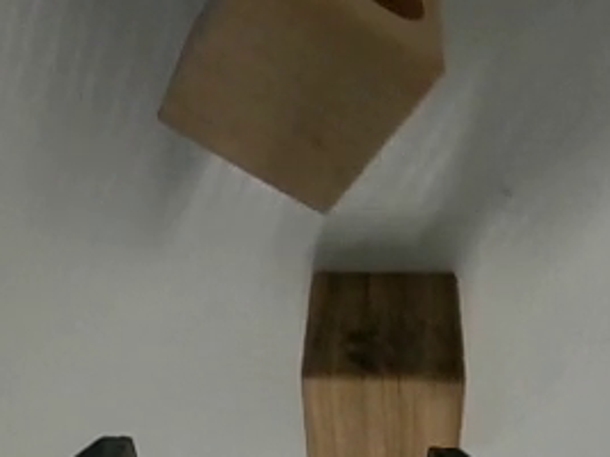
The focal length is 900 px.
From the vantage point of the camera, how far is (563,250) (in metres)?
0.175

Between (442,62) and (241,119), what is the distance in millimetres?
29

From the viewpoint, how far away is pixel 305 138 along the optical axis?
0.130 meters

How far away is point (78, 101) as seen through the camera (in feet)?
0.533

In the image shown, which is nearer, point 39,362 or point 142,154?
point 142,154

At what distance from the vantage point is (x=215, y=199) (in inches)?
6.82

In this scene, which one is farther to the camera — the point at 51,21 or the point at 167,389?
the point at 167,389

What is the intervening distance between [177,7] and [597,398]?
123mm

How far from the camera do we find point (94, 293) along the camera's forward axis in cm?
19.0

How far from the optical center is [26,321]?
197 millimetres

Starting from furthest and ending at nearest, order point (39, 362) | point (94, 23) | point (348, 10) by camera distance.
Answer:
point (39, 362), point (94, 23), point (348, 10)

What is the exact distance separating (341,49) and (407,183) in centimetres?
5.0

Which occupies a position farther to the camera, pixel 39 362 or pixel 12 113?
pixel 39 362

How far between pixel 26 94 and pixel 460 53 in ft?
0.249

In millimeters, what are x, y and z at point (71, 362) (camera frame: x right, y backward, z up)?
(-54, -203, -31)

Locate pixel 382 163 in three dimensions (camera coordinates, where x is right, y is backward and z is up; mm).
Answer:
(14, -166, 11)

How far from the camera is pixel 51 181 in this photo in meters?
0.173

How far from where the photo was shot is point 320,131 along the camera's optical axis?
129 mm

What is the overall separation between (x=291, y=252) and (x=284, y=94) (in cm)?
5.8

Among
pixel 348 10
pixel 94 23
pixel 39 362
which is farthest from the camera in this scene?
pixel 39 362

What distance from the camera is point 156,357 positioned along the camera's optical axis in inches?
7.88

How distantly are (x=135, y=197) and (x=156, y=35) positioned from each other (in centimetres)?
3.4

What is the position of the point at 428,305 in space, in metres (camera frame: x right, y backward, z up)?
(0.023, -0.172, -0.015)
